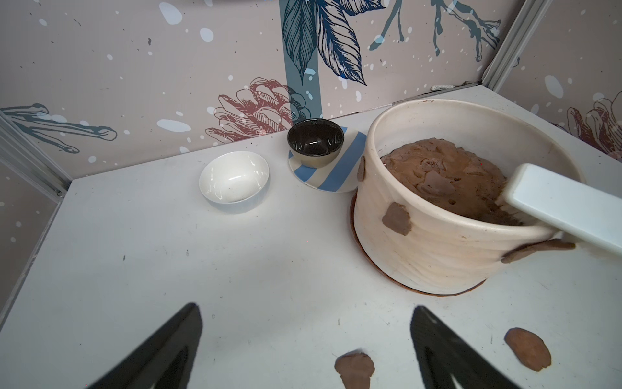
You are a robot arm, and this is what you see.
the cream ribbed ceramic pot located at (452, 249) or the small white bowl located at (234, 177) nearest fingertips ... the cream ribbed ceramic pot
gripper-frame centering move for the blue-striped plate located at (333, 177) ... right by 5.4 centimeters and down by 9.1 centimeters
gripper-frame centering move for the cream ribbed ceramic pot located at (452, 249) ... right by 13.2 centimeters and down by 4.6 centimeters
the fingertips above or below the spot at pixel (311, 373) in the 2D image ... above
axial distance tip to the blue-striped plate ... 34.4 centimeters
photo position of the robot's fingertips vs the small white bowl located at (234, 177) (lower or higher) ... lower
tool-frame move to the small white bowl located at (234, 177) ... left by 13.9 centimeters, down by 8.0 centimeters and forward by 32.1 centimeters
